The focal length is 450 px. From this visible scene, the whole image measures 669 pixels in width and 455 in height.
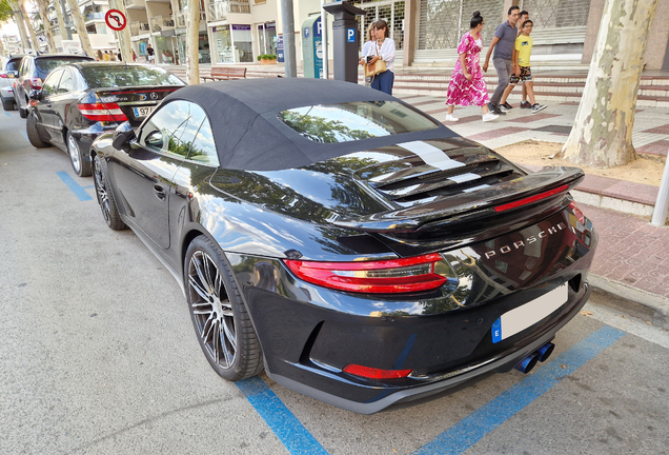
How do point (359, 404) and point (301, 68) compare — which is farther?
point (301, 68)

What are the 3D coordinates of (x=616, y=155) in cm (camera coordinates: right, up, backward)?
(337, 86, -537)

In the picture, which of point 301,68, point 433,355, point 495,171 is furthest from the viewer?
point 301,68

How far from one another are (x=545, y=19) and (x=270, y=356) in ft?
53.7

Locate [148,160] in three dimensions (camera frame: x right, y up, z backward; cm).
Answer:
(-135, 48, -327)

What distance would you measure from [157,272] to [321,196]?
2.36 meters

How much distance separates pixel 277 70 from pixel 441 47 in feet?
36.1

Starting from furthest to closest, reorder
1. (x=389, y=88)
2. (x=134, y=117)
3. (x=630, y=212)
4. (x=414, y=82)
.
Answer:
(x=414, y=82), (x=389, y=88), (x=134, y=117), (x=630, y=212)

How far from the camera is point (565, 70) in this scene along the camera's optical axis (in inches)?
526

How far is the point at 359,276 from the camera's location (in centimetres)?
173

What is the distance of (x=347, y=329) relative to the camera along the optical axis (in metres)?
1.73

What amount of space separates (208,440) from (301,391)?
1.80 ft

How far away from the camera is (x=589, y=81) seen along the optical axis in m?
5.43

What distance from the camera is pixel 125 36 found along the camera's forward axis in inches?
1180

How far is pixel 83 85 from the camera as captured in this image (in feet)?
21.4

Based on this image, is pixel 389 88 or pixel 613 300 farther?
pixel 389 88

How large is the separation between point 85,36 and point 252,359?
82.5ft

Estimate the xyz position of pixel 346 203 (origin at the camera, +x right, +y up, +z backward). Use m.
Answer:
(0.05, 0.11, -2.03)

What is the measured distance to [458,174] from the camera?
227 centimetres

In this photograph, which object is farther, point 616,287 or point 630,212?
point 630,212

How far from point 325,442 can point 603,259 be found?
2712mm

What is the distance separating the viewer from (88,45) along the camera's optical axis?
2258cm

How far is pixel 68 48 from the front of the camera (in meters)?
23.8
